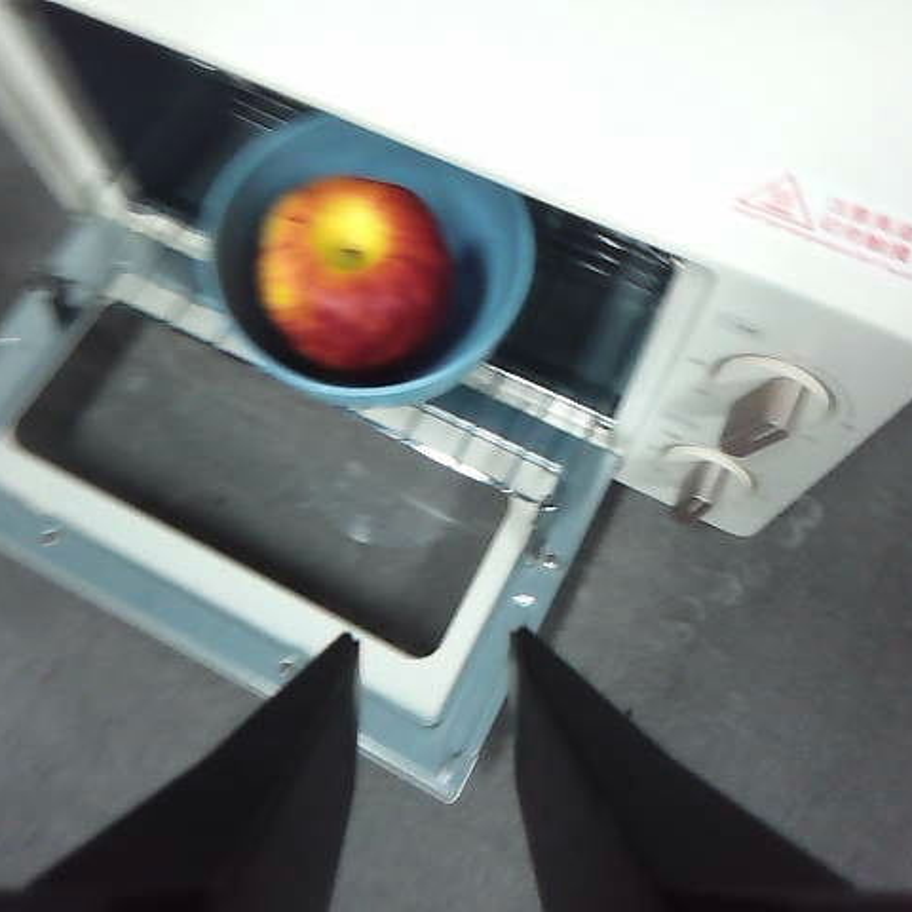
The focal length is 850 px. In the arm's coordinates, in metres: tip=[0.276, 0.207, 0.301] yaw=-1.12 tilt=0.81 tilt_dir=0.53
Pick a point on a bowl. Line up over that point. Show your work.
Bowl: pixel (496, 246)
Going straight down, the gripper lands at: (480, 792)
Offset right in the image ≈ 0.012 m
Offset up in the image ≈ 0.180 m
Image right, in the arm's axes = (cos(yaw), sin(yaw)) = (cos(-1.12), sin(-1.12)) = (0.436, -0.900)
Image up, in the arm's axes = (-sin(yaw), cos(yaw)) = (0.900, 0.436)
Move = offset right · image right + offset up · image up = 0.012 · (0.436, -0.900) + 0.180 · (0.900, 0.436) = (0.167, 0.068) m
Target = tip + move = (0.276, 0.207) + (0.167, 0.068) = (0.443, 0.275) m
Length of the move = √(0.167² + 0.068²) = 0.180 m
Lined up already (within 0.02 m)? 0.180 ≥ 0.02, so no
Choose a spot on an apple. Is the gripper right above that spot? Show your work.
Apple: pixel (350, 272)
Going straight down, the gripper lands at: (480, 792)
Offset right in the image ≈ -0.041 m
Offset up in the image ≈ 0.162 m
Image right, in the arm's axes = (cos(yaw), sin(yaw)) = (cos(-1.12), sin(-1.12)) = (0.436, -0.900)
Image up, in the arm's axes = (-sin(yaw), cos(yaw)) = (0.900, 0.436)
Move = offset right · image right + offset up · image up = -0.041 · (0.436, -0.900) + 0.162 · (0.900, 0.436) = (0.128, 0.108) m
Target = tip + move = (0.276, 0.207) + (0.128, 0.108) = (0.404, 0.315) m
Length of the move = √(0.128² + 0.108²) = 0.167 m
Lined up (within 0.02 m)? 0.167 ≥ 0.02, so no
